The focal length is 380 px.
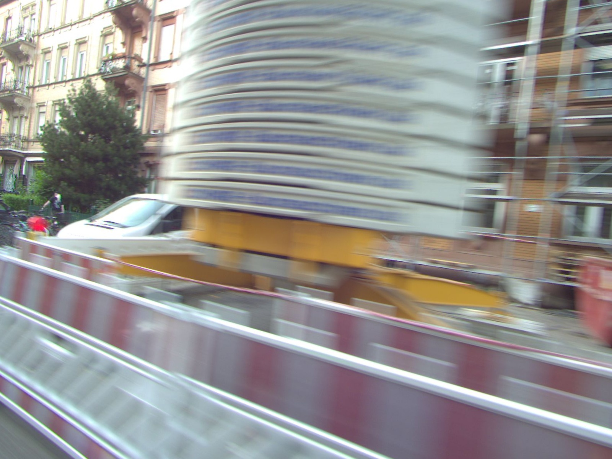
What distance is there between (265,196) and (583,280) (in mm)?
8466

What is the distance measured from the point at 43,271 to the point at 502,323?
6.78 metres

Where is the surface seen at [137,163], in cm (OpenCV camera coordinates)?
(-794, -299, 1767)

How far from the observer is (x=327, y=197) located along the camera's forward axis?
3.28m

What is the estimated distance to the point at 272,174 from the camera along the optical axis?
340 centimetres

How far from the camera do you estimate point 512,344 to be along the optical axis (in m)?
5.98

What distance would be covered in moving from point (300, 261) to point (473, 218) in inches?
64.2

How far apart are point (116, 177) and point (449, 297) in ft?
54.4

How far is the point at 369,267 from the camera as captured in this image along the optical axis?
3.35 metres

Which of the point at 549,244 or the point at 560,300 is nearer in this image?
the point at 560,300

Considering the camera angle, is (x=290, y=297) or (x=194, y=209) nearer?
(x=194, y=209)

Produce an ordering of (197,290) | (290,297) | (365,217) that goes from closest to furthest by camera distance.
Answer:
1. (365,217)
2. (290,297)
3. (197,290)

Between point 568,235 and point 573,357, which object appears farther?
point 568,235

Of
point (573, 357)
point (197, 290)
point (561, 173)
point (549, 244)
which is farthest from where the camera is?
point (549, 244)

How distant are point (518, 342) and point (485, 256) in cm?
585

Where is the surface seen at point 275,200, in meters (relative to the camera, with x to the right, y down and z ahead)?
(-0.27, -0.25, 3.39)

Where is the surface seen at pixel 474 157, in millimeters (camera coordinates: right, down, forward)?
(1519, -628, 3465)

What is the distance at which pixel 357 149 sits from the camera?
129 inches

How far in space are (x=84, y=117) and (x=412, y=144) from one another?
17.3 m

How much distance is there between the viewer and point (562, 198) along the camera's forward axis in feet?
31.8

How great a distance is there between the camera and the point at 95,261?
15.4 ft

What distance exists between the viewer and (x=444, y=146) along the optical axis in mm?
3364

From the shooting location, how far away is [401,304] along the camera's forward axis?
138 inches
